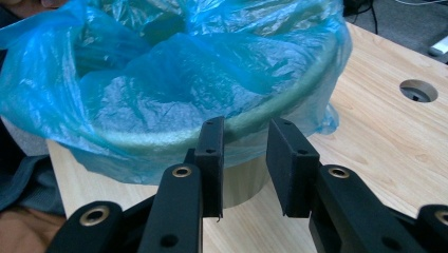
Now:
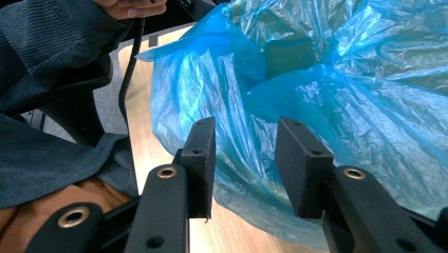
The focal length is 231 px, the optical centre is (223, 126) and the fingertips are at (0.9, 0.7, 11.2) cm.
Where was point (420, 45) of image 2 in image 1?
[251, 5]
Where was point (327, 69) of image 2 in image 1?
[180, 36]
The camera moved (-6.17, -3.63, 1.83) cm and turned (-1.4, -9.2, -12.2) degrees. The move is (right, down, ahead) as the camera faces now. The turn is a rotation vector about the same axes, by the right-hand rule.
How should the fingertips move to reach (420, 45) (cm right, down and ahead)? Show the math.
Match in image 1: (251, 5)
Lens distortion: small
Corrected for the turn = (251, 5) rotated by (1.4, 9.2, 12.2) degrees = (318, 6)
Disparity in x = 318 - 420 = -102 px
Pixels from centre = 318 - 223 = 95 px
Depth = (focal length * move right - pixels from centre * move ahead) / disparity = (231 * (-6.17) - 95 * 1.83) / (-102) = (-1425.27 - 173.85) / (-102) = -1599.12 / (-102) = 15.7 cm
Right of the camera = (x - centre x) * depth / focal length = (420 - 223) * 15.7 / 231 = 13.4 cm
Down from the camera = (y - centre y) * depth / focal length = (45 - 126) * 15.7 / 231 = -5.5 cm
From the fingertips = (right, down, depth) - fingertips = (13.4, -5.5, 15.7) - (0.9, 0.7, 11.2) = (12.5, -6.2, 4.5) cm
Would the fingertips close on that exact spot? no
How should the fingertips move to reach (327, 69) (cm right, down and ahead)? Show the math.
Match in image 1: (180, 36)
Lens distortion: small
Corrected for the turn = (180, 36) rotated by (1.4, 9.2, 12.2) degrees = (238, 27)
Disparity in x = 238 - 327 = -89 px
Pixels from centre = 238 - 223 = 15 px
Depth = (focal length * move right - pixels from centre * move ahead) / disparity = (231 * (-6.17) - 15 * 1.83) / (-89) = (-1425.27 - 27.45) / (-89) = -1452.72 / (-89) = 16.3 cm
Right of the camera = (x - centre x) * depth / focal length = (327 - 223) * 16.3 / 231 = 7.3 cm
Down from the camera = (y - centre y) * depth / focal length = (69 - 126) * 16.3 / 231 = -4.0 cm
From the fingertips = (right, down, depth) - fingertips = (7.3, -4.0, 16.3) - (0.9, 0.7, 11.2) = (6.4, -4.7, 5.1) cm
Would the fingertips close on that exact spot? no
